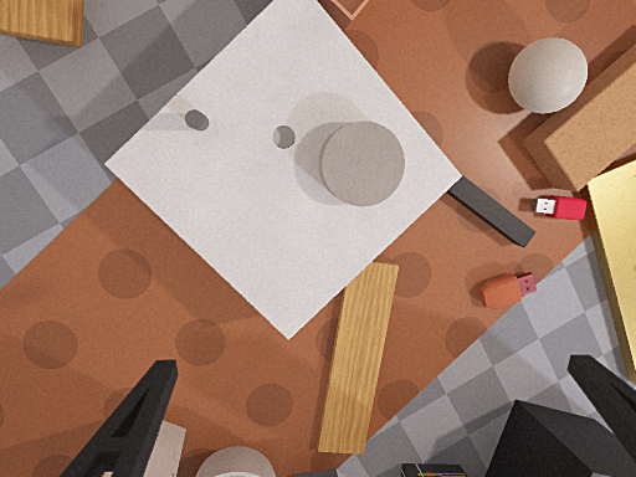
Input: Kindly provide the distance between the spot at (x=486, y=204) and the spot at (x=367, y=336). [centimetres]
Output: 10.6 centimeters
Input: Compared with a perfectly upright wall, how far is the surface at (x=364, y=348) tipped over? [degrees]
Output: 90 degrees
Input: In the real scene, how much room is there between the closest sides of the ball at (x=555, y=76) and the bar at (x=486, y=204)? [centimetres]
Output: 4.9 centimeters
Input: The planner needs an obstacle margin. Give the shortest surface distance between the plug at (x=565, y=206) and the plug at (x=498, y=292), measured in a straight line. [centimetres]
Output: 3.6 centimeters
